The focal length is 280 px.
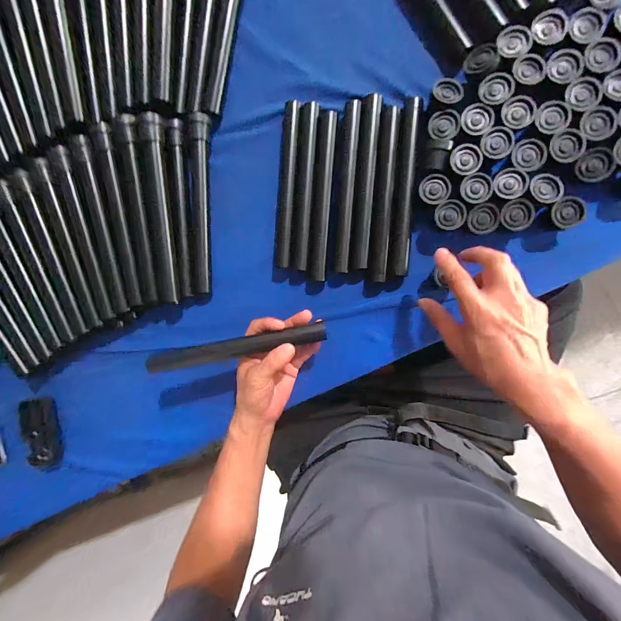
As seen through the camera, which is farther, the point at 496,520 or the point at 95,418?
the point at 95,418

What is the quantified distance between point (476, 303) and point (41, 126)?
604mm

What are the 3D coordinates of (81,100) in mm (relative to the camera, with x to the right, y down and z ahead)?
(-314, -289, 387)

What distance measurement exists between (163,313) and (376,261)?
31.7cm

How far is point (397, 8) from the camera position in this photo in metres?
0.363

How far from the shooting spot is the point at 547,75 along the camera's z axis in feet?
1.025

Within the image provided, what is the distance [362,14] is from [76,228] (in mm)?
491

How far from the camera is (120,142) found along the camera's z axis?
38.4 cm

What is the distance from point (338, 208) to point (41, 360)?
50.5cm

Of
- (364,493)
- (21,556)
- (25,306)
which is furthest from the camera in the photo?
(21,556)

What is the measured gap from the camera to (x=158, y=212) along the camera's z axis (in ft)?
1.281

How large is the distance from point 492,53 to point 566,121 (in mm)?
112

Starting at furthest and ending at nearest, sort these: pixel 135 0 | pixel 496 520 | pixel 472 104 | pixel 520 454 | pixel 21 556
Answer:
pixel 21 556, pixel 520 454, pixel 135 0, pixel 472 104, pixel 496 520

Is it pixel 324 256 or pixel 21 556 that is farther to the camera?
pixel 21 556

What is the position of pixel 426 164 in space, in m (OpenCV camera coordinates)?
(0.144, -0.180, 0.349)

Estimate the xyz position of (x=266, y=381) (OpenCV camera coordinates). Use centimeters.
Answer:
(-5.3, 8.6, 33.9)

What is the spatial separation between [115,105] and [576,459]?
0.680 m

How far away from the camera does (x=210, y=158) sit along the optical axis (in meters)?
0.410

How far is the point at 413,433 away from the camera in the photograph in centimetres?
37.2

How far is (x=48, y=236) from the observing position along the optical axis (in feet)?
1.351

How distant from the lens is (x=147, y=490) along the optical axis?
1.166m

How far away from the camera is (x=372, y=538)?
0.233 metres
